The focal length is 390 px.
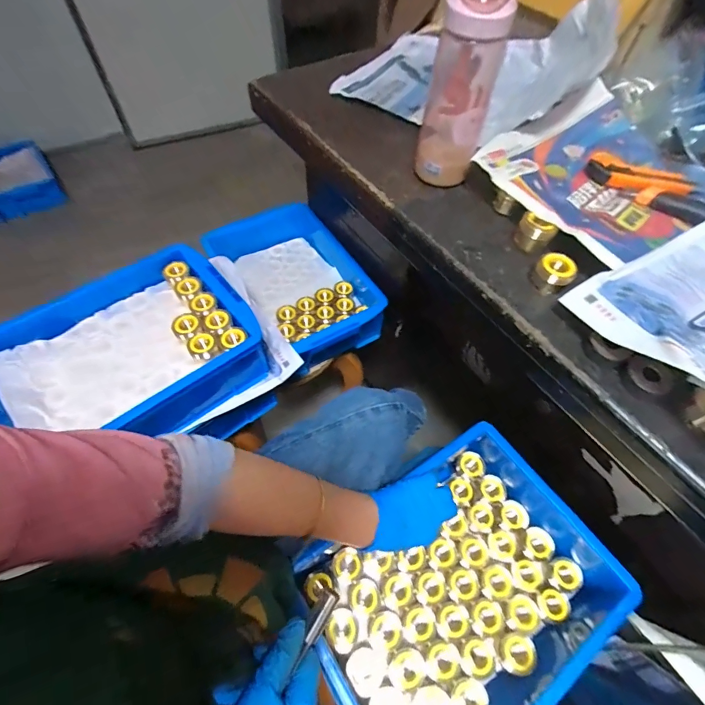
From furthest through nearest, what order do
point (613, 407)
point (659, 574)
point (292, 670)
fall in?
point (659, 574) > point (613, 407) > point (292, 670)

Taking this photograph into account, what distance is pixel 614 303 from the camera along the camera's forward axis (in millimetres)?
381

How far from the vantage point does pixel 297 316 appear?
0.737m

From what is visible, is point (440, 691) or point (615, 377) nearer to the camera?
point (615, 377)

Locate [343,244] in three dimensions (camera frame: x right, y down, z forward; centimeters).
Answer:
(-1.8, -22.3, 80.0)

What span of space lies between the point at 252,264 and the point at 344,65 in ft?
1.353

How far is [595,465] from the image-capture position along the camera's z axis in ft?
1.710

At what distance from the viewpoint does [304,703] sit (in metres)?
0.297

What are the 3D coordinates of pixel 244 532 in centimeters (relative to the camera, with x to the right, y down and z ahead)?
(-10.1, 16.8, 36.4)

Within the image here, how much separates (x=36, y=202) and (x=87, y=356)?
1.445 metres

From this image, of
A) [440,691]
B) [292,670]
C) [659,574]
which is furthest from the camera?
[659,574]

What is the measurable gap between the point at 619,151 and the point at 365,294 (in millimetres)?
451

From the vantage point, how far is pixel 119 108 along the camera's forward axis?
147.8 cm

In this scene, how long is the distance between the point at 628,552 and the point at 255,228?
0.859 m

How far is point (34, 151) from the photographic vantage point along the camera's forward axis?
163.7cm

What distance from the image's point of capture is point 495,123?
602mm

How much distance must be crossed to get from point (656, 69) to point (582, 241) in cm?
42.9

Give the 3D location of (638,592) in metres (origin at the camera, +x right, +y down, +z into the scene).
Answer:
(0.325, 0.273, 0.442)

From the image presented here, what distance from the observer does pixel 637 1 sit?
21.54 inches

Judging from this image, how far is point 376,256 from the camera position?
75.9 centimetres

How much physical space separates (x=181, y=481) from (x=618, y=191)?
583mm

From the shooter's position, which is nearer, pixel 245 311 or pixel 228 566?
pixel 228 566

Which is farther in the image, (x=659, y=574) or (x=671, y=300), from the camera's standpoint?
(x=659, y=574)
